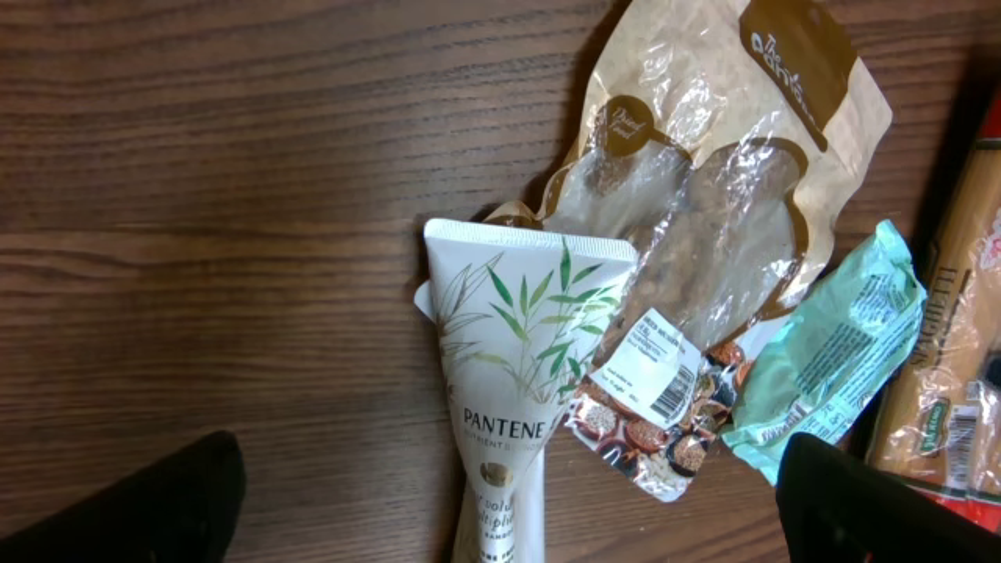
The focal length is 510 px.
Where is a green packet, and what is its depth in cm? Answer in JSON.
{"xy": [829, 360], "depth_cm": 23.8}
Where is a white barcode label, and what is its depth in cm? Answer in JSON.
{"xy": [648, 374], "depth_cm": 21.9}
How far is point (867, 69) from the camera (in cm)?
24.1
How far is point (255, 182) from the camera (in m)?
0.197
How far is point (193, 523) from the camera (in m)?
0.082
